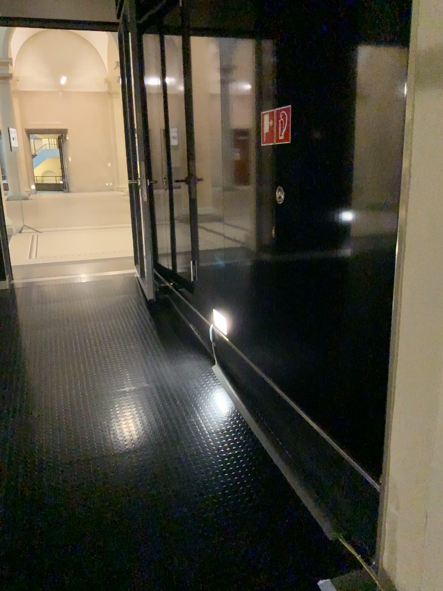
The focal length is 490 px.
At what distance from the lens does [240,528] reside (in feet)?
6.44

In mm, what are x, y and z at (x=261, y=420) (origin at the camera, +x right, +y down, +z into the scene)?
(220, 717, 2686)

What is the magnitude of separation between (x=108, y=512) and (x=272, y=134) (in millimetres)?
1763

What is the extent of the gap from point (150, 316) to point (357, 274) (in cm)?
287

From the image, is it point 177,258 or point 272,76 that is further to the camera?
point 177,258

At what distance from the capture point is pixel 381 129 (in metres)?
1.51

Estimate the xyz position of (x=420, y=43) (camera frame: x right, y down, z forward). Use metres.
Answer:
(0.54, -0.67, 1.34)

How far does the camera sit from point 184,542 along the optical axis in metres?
1.90

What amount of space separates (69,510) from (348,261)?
154 centimetres

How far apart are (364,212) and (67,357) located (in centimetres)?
253

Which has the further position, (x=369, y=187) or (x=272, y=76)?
(x=272, y=76)

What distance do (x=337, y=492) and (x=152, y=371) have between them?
1574 millimetres

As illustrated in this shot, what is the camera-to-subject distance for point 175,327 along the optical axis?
4008 mm

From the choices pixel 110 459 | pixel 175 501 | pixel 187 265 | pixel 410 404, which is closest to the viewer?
pixel 410 404

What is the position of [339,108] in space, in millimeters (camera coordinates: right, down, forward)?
(414, -630, 1716)

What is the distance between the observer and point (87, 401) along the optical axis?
9.44 ft

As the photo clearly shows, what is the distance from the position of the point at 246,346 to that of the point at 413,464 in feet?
4.77

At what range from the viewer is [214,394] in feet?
9.78

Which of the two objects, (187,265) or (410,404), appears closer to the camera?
(410,404)

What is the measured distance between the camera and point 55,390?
299 cm

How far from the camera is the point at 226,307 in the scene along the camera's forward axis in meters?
3.30

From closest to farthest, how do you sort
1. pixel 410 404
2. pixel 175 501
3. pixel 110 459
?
pixel 410 404
pixel 175 501
pixel 110 459

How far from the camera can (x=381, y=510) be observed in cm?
174
